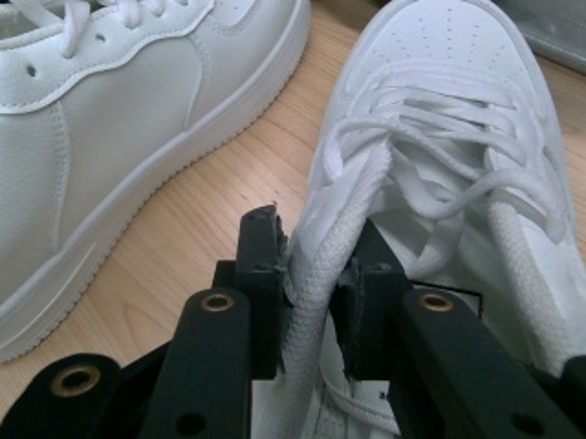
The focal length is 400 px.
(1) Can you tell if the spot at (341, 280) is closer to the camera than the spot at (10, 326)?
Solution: Yes
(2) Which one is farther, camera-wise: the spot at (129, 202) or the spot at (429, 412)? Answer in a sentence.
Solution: The spot at (129, 202) lies farther out.
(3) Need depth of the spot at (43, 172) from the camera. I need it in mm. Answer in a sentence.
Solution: The spot at (43, 172) sits about 140 millimetres away.
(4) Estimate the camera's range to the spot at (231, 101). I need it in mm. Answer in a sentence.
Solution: The depth is 205 millimetres.
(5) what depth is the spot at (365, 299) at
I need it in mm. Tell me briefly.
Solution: Approximately 78 millimetres.
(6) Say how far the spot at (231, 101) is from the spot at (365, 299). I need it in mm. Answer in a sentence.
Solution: They're about 156 millimetres apart.
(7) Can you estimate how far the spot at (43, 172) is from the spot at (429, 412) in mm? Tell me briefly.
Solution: Somewhere around 144 millimetres.
